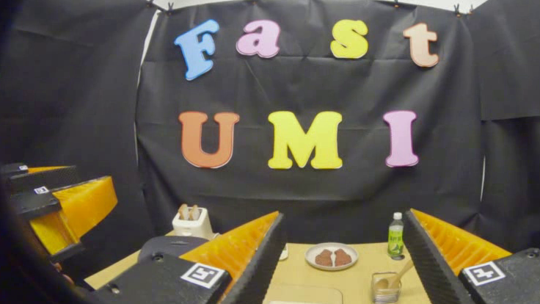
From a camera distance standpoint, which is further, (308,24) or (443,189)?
(308,24)

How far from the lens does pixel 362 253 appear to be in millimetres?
807

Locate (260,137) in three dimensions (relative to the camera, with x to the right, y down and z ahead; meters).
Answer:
(-0.048, -0.075, 1.117)

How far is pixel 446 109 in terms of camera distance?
0.903 metres

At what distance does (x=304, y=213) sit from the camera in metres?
1.092

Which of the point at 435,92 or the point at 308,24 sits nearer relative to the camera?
the point at 435,92

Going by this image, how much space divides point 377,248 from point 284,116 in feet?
2.590

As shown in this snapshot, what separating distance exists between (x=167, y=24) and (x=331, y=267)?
4.951ft

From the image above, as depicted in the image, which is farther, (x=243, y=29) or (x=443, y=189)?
(x=243, y=29)

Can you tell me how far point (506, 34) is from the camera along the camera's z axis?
1.748 ft

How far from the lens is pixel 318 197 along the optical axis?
3.530 feet

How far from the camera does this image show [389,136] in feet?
3.235

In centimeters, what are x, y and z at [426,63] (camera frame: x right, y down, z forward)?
(78.0, -51.2, 91.7)

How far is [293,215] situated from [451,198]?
2.642ft

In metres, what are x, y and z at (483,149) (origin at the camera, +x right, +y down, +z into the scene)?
(1.071, 0.025, 0.829)

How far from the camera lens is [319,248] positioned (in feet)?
2.891

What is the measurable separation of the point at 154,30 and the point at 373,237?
5.586 ft

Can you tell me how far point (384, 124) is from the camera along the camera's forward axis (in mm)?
995

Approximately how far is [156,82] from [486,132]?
1.742 metres

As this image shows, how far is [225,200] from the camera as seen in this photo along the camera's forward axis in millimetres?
1150

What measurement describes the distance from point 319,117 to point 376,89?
1.052ft
